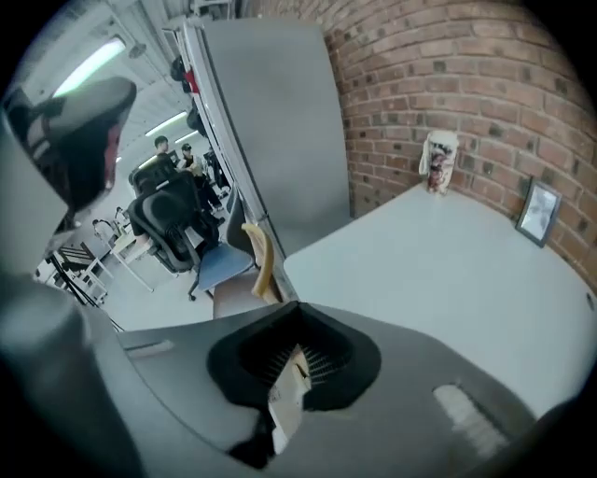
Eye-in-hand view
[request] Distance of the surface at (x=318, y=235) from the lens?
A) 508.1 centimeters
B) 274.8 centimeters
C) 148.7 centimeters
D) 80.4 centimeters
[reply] D
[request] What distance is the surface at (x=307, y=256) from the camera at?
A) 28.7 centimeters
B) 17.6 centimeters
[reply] A
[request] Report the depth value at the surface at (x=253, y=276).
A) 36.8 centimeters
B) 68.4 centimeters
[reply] B
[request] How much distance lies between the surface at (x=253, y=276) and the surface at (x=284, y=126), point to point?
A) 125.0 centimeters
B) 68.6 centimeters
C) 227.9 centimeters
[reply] B
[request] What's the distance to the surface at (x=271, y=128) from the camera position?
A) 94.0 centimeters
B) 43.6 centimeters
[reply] B
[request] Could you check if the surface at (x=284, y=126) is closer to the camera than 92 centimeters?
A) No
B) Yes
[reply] B
